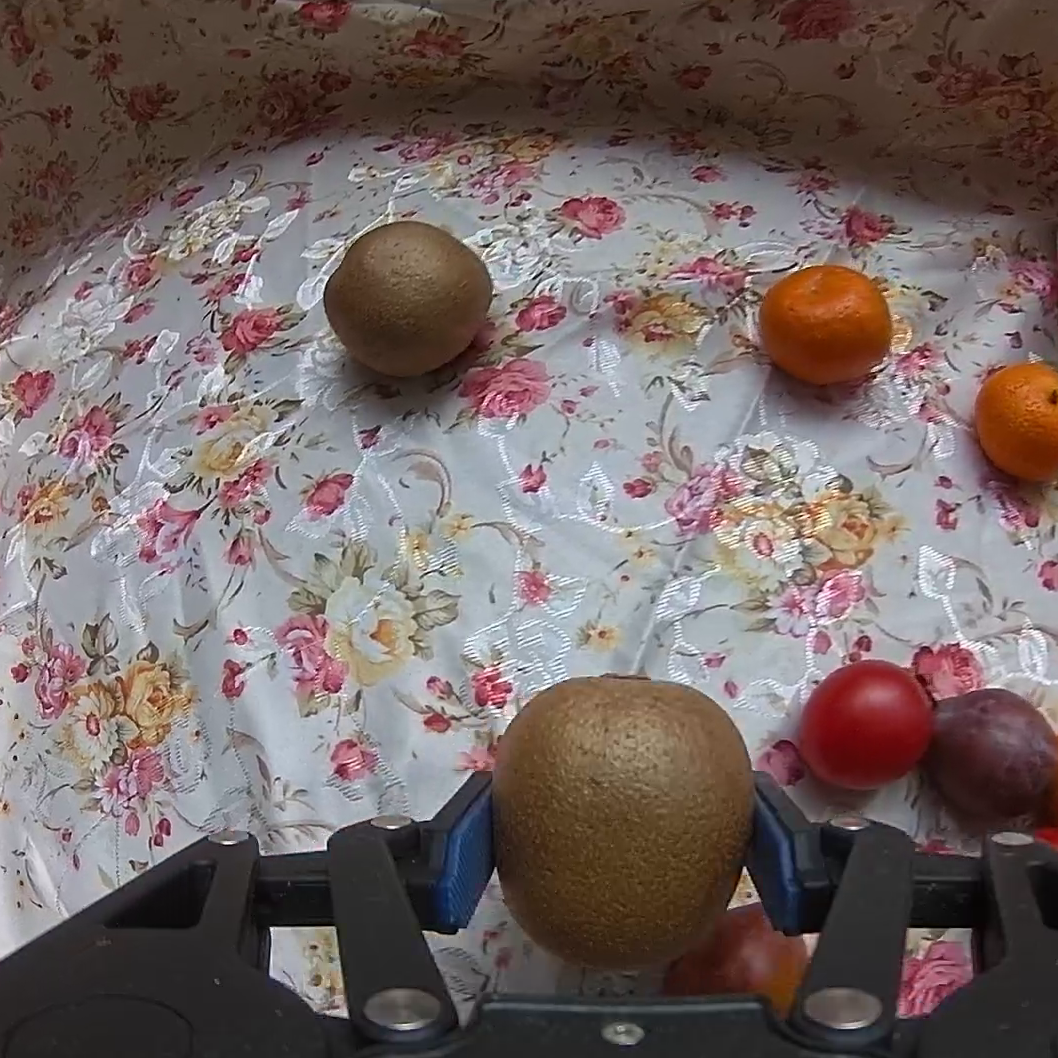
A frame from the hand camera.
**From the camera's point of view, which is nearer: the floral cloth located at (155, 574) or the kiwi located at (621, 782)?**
the kiwi

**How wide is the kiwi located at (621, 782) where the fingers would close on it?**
43 millimetres

